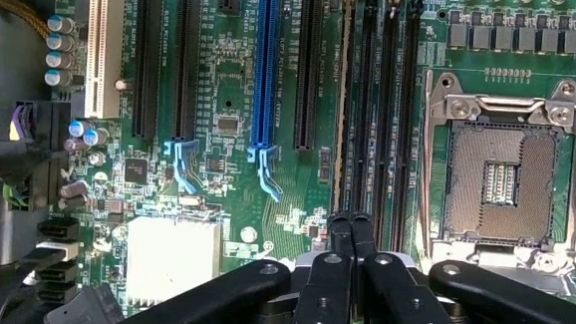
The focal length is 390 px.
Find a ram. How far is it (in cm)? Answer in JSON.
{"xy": [346, 104], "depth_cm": 19.1}
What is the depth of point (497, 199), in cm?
18.7
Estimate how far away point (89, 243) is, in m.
0.206
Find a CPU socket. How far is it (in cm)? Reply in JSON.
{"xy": [503, 163], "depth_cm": 18.6}
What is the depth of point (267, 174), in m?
0.184
